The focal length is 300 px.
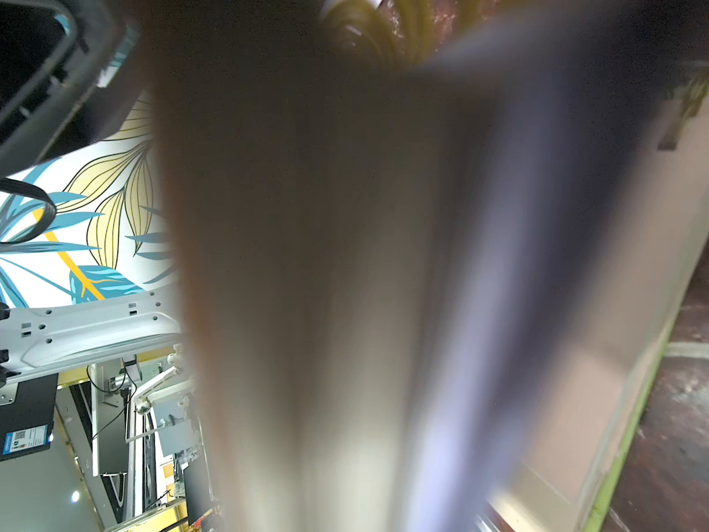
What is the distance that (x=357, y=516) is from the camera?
0.409ft

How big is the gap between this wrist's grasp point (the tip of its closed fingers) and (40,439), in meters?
0.990

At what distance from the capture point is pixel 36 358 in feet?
1.127

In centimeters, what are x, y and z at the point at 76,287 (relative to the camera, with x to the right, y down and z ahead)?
(-60.4, 4.3, 62.9)

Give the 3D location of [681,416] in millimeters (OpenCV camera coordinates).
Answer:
(132, 57, 126)

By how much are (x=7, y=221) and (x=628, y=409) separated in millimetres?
872

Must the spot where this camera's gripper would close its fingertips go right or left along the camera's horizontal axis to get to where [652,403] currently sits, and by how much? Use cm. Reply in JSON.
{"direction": "right", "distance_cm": 13.0}

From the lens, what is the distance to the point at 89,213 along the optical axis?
593mm

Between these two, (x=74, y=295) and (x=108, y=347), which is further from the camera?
(x=74, y=295)

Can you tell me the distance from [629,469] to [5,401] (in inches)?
44.30

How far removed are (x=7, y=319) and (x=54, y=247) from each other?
1.073 ft

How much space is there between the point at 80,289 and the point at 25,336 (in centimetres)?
36.3

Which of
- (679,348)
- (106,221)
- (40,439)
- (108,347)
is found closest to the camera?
(679,348)

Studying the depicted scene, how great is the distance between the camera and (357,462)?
127mm

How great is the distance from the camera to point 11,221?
0.535m

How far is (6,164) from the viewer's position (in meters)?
0.106

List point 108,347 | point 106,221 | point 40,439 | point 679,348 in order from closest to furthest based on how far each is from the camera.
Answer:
point 679,348, point 108,347, point 106,221, point 40,439

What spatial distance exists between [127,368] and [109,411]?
116mm

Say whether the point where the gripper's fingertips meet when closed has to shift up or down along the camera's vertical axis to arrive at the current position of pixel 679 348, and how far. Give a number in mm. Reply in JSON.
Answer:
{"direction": "up", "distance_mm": 19}

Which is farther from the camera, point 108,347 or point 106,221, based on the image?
point 106,221

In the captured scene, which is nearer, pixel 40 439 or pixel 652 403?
pixel 652 403

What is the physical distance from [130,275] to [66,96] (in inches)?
28.15

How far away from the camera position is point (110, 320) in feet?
1.250

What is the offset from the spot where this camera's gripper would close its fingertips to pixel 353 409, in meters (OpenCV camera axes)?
(0.002, 0.008, 0.033)

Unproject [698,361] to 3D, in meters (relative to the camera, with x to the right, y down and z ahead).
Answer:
(0.132, 0.034, 0.119)

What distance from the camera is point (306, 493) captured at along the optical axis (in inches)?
4.74

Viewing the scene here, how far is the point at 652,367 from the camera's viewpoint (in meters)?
0.126
